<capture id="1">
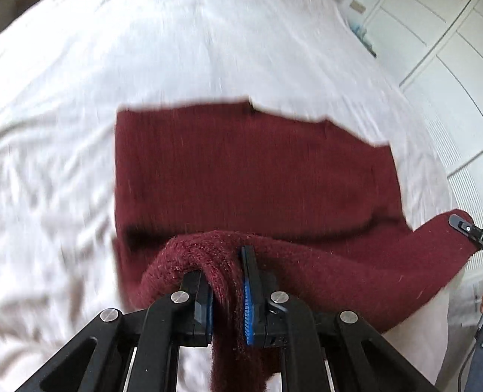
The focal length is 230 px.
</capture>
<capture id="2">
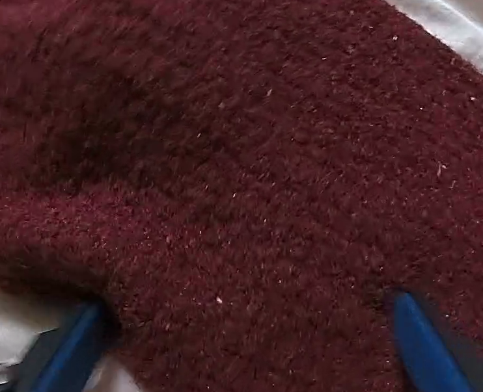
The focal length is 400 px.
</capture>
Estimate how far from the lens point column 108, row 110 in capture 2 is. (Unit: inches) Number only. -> 4.6
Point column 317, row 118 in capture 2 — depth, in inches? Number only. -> 5.0
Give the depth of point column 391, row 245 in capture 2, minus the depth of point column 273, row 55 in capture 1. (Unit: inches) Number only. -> -14.0
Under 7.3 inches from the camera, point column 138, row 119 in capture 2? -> Yes.
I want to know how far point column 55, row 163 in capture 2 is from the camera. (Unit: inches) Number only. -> 4.6
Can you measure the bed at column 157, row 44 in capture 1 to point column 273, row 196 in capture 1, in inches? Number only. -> 14.4
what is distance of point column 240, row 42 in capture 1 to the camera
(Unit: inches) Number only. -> 17.4
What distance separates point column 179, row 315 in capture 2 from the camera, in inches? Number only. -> 4.4
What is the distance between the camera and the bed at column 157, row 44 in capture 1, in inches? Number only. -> 14.0
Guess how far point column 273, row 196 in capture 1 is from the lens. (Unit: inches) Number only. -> 9.9
